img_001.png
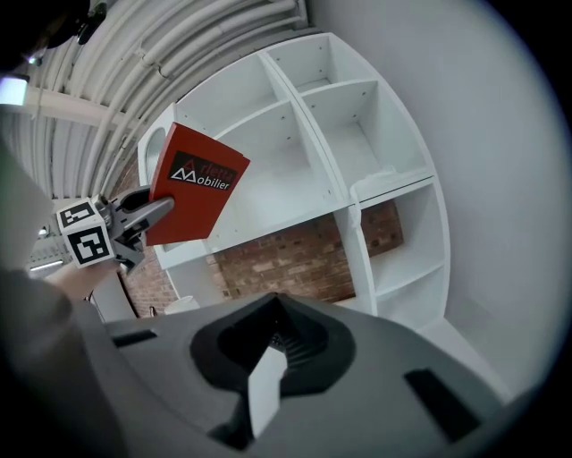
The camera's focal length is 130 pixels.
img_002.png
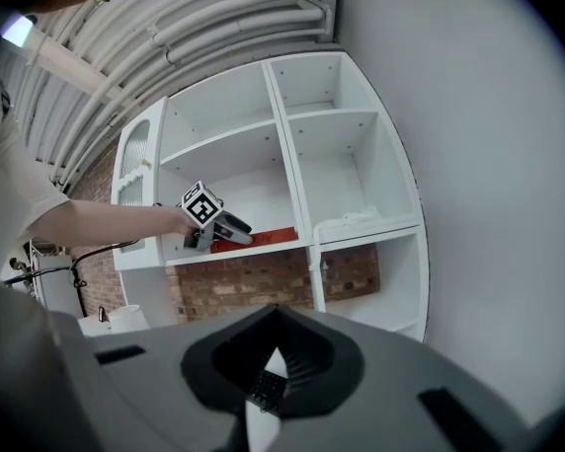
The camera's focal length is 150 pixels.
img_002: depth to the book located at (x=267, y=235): 393 mm.
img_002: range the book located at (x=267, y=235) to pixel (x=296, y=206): 120 mm.
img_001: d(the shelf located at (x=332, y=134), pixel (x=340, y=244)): 483 mm.
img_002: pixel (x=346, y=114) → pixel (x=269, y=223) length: 434 mm.
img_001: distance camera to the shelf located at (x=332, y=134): 482 mm.
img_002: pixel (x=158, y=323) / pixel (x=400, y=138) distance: 1471 mm.
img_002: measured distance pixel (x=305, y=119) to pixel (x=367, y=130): 214 mm.
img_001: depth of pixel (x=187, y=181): 210 mm.
